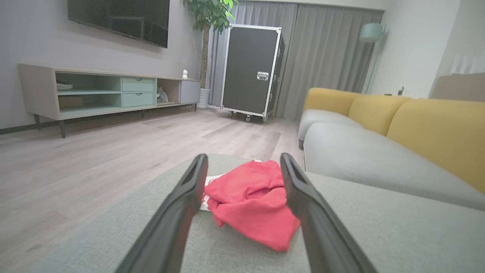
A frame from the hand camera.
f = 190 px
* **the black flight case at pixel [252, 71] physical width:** 0.7 m
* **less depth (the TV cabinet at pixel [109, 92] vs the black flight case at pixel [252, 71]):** the TV cabinet
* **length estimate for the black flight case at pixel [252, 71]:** 1.2 m
